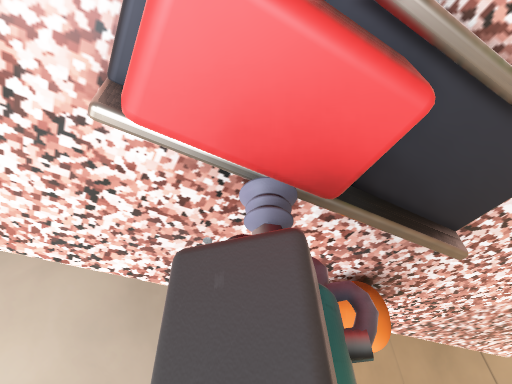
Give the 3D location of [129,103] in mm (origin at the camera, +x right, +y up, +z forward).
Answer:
(-34, 24, 80)

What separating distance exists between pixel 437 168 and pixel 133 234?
0.169 meters

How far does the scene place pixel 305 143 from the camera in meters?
0.091

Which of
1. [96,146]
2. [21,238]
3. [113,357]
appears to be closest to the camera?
[96,146]

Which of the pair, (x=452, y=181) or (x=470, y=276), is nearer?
(x=452, y=181)

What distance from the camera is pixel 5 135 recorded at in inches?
5.13

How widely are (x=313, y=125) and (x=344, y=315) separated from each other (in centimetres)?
16.3

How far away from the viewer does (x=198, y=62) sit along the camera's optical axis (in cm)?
7.2

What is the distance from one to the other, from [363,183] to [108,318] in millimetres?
1408

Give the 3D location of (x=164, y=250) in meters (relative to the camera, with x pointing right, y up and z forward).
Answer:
(-0.059, -0.038, 0.196)

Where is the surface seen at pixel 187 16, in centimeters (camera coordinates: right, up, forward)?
(-1.5, 3.8, 6.5)

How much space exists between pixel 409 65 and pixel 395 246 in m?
0.144

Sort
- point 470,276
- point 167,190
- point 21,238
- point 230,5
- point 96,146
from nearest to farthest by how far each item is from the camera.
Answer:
1. point 230,5
2. point 96,146
3. point 167,190
4. point 21,238
5. point 470,276

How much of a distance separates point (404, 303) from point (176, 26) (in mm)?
285

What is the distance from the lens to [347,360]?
3.02 inches

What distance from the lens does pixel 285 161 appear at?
0.095 m

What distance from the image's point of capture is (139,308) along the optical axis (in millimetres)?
1351

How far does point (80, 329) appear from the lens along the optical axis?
1.191 metres

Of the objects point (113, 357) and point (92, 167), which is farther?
point (113, 357)

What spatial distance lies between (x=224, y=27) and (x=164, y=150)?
82mm

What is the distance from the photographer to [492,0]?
0.100 meters

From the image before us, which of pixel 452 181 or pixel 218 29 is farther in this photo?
pixel 452 181

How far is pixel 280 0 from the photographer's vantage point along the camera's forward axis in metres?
0.065
